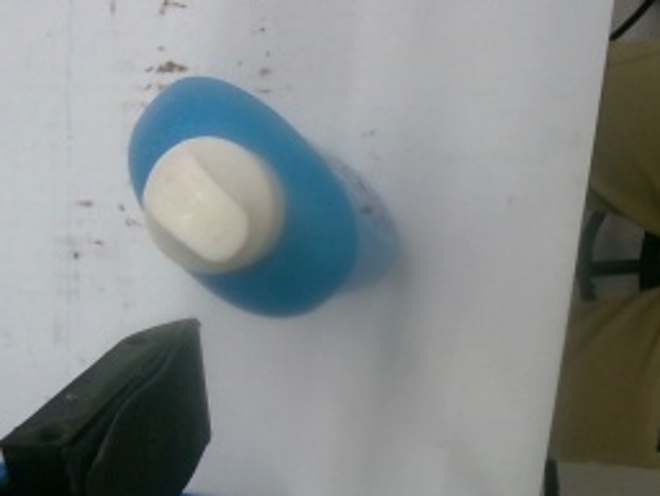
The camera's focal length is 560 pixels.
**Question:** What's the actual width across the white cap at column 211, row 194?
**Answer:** 3 cm

